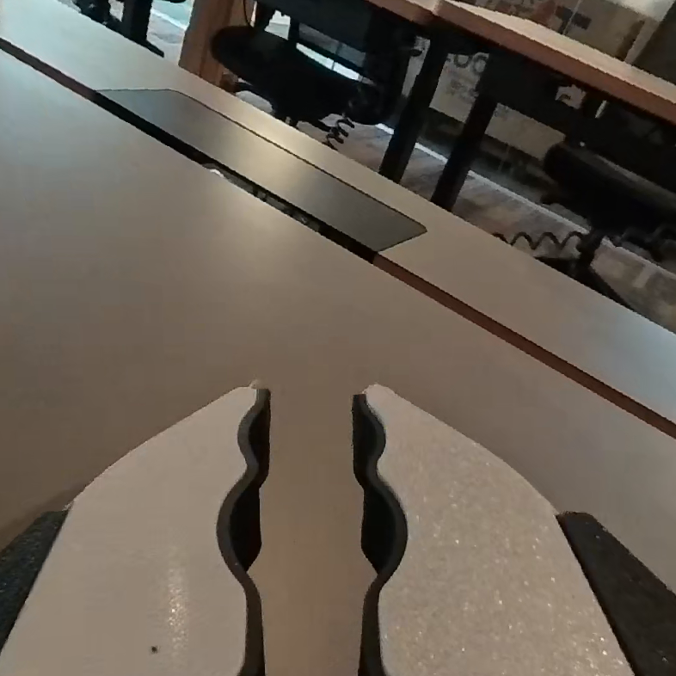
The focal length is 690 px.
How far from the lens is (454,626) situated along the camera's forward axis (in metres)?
0.073

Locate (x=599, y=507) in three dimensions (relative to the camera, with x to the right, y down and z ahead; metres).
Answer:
(0.117, 0.077, 0.304)

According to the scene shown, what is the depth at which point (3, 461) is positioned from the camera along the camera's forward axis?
211 millimetres

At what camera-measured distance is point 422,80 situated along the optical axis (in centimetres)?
204.0

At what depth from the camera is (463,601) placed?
76mm

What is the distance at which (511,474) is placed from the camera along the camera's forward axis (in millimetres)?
99

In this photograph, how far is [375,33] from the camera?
1.801 m

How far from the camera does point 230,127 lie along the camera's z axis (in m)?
0.595

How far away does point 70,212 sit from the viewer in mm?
371

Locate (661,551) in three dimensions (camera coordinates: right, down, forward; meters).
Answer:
(0.140, 0.093, 0.292)

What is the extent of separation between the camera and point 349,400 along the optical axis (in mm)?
309

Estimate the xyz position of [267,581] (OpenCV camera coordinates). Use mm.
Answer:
(-22, 76, 205)
